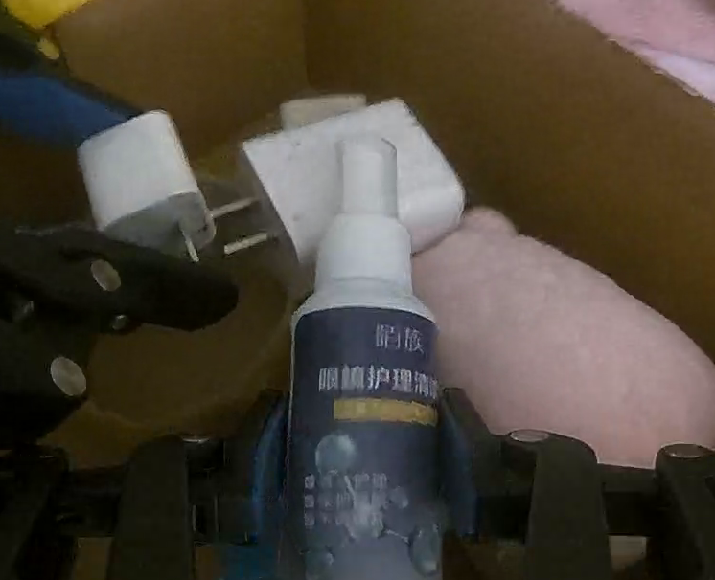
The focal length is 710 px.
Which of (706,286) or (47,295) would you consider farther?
(706,286)

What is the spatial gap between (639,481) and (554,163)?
0.403ft

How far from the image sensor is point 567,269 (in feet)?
0.573

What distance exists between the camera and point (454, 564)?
192mm

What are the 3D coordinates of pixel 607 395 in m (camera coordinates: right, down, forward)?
(0.057, 0.025, 0.157)

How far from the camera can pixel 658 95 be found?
15.1 centimetres

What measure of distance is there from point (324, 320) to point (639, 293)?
0.103 m

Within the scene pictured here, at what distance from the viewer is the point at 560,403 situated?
0.160m

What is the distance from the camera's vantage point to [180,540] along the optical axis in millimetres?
71

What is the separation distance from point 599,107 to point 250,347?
13.1cm

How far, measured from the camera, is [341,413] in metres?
0.124

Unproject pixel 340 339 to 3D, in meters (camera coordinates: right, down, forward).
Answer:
(-0.003, 0.009, 0.132)

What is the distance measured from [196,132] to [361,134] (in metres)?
0.099

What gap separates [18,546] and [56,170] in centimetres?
18.7

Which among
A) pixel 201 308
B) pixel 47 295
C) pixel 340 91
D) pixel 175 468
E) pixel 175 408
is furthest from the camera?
pixel 340 91

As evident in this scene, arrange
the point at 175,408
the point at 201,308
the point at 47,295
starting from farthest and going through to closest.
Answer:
the point at 175,408, the point at 201,308, the point at 47,295

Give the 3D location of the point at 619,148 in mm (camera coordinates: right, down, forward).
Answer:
(66, -35, 170)

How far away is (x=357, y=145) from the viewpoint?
18.1 cm

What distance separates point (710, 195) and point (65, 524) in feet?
0.490

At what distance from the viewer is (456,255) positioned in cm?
18.8

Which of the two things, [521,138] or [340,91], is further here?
[340,91]

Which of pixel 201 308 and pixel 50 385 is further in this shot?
pixel 201 308

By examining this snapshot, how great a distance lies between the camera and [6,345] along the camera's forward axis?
0.097m
